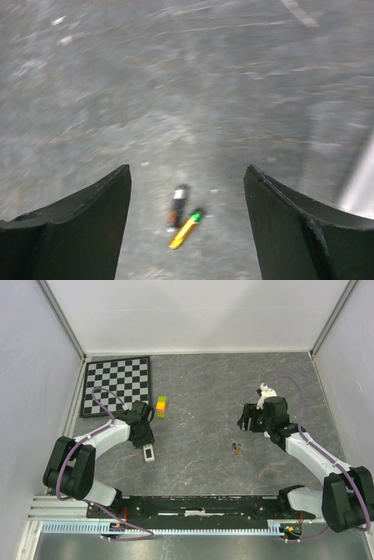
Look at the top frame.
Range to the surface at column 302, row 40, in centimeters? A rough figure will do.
Roughly 20 cm from the viewpoint.
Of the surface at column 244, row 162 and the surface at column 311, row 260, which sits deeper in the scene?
Probably the surface at column 244, row 162.
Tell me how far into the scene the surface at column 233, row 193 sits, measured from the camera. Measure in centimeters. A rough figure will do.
I'd say 22 cm.
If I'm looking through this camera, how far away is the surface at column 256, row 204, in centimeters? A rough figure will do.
The surface at column 256, row 204 sits about 12 cm away.
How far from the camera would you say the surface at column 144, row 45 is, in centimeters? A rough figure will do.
Roughly 24 cm from the viewpoint.
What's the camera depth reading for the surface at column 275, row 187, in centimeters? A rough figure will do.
The camera is 10 cm from the surface at column 275, row 187.
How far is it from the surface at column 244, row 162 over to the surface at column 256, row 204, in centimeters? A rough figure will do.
Roughly 10 cm in a straight line.
